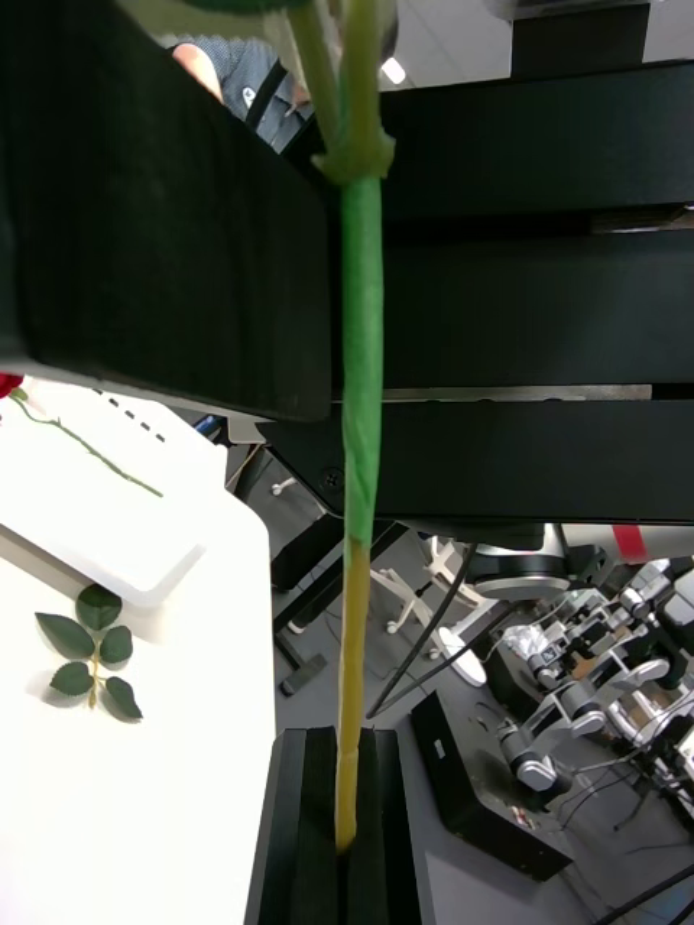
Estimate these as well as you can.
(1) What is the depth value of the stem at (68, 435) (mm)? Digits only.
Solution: 724
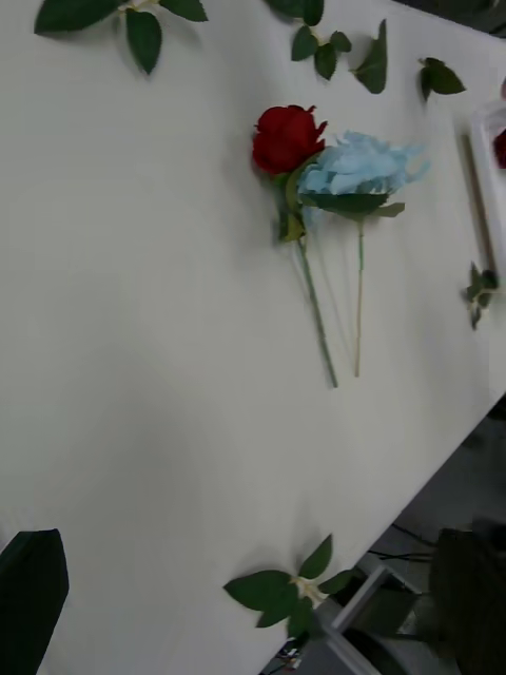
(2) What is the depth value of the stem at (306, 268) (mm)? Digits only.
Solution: 484
